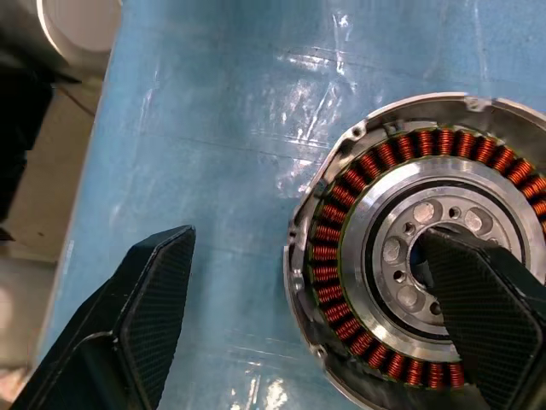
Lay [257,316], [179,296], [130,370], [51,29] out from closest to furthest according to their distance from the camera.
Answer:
[130,370] → [179,296] → [257,316] → [51,29]

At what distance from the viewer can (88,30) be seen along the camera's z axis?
26.1 cm

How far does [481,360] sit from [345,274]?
0.042 meters

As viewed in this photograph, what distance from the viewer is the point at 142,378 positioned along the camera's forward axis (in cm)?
6.4

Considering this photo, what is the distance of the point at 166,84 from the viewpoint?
14.0cm

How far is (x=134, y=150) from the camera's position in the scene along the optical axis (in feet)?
0.452

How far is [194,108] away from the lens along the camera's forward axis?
13.9cm

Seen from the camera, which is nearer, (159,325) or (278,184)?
(159,325)

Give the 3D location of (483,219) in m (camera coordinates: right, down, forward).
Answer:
(0.067, 0.004, 0.105)

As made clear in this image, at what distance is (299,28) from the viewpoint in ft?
0.459

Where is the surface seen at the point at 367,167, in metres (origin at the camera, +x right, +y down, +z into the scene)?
(0.031, -0.012, 0.105)

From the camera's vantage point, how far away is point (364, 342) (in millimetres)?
106

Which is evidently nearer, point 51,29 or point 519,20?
point 519,20

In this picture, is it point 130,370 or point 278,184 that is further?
point 278,184

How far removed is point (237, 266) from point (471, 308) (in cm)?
8.2

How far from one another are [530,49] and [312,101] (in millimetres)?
93

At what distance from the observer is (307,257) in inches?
4.26

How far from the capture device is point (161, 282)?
0.073 meters

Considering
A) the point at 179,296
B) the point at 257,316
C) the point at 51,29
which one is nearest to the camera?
the point at 179,296

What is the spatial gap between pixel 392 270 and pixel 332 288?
0.019m

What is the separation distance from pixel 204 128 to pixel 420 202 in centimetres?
8.7

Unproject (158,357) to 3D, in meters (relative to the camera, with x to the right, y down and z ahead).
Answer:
(-0.024, 0.032, 0.072)

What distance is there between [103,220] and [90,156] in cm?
2.7
